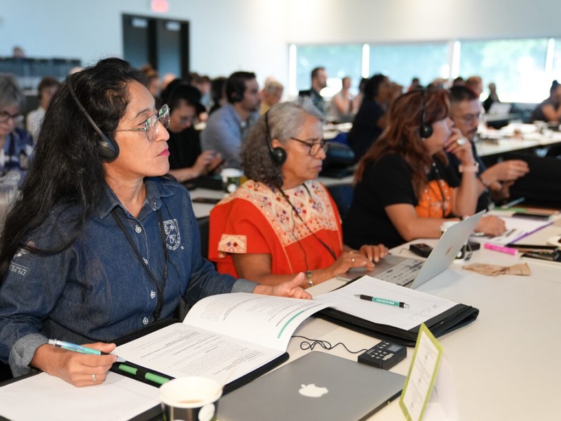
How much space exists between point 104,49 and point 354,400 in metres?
9.88

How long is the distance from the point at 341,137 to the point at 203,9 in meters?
6.81

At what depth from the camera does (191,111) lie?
439 centimetres

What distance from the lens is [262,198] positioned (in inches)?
87.0

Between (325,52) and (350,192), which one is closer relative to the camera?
(350,192)

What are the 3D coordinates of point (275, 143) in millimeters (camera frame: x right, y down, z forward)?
(-17, -249, 2277)

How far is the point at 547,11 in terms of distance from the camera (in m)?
10.8

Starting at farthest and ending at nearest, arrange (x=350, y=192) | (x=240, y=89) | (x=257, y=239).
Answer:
(x=240, y=89)
(x=350, y=192)
(x=257, y=239)

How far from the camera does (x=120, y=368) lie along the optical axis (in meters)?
1.19

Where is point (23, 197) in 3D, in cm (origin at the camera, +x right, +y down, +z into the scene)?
(-61, -3, 145)

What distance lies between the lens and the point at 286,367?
4.08ft

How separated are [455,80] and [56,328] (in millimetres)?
7014

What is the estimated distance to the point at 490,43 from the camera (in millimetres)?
11766

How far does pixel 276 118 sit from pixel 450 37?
10575 millimetres

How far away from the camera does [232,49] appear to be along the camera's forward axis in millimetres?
12609

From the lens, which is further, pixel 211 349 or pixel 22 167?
pixel 22 167

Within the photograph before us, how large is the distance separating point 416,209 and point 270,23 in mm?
11585

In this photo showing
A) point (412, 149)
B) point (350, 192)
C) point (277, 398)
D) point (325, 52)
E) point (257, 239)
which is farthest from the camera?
point (325, 52)

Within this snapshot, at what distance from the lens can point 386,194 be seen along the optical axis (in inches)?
98.5

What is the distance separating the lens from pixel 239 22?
12719 mm

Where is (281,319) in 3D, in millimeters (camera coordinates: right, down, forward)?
(2, 246, 1370)

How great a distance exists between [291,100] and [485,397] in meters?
1.62

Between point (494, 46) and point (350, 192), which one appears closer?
point (350, 192)
